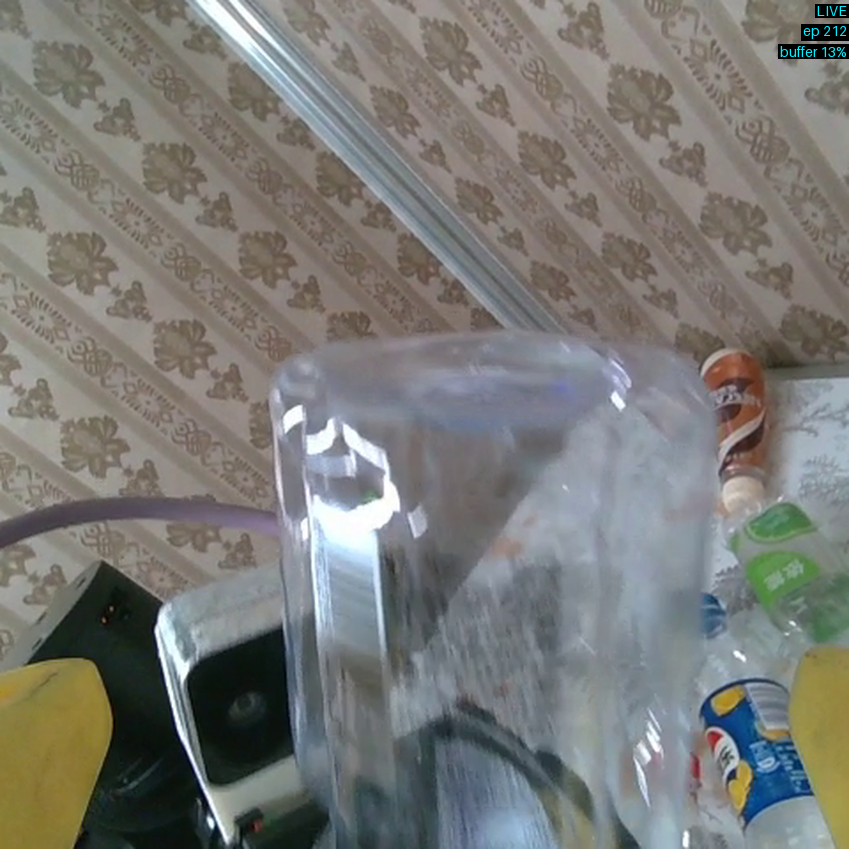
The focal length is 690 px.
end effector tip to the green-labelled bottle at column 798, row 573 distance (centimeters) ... 41.5
